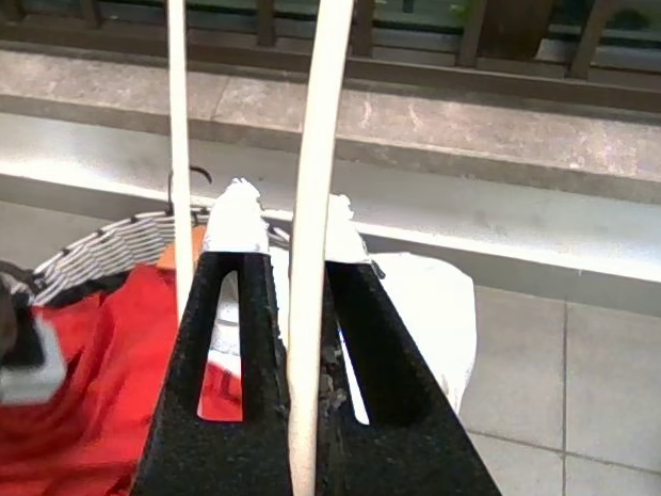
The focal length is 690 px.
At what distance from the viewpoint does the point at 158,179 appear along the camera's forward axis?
3.405ft

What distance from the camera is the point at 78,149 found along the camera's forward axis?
102.3cm

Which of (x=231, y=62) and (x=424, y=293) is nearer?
(x=424, y=293)

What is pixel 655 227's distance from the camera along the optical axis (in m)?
0.917

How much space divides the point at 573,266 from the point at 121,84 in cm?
64.7

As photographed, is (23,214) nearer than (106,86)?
No

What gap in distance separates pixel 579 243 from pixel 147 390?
0.647 meters

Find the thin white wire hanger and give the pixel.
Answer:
(316,116)

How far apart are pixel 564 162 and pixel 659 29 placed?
0.585 feet

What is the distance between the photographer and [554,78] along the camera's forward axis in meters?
0.854

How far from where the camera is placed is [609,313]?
1004 mm

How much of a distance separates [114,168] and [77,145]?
0.216ft

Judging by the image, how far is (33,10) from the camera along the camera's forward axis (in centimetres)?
94.6

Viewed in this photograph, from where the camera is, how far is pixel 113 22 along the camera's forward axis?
0.935 metres

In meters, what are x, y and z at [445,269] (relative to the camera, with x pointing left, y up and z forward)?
(-0.089, -0.016, 0.587)

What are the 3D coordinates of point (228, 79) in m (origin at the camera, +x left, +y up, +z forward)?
(0.139, 0.228, 0.929)

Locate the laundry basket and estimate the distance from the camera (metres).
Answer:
(108, 245), 0.714 metres

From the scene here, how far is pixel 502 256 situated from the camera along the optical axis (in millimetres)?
984

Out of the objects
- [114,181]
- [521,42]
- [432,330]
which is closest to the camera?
[432,330]
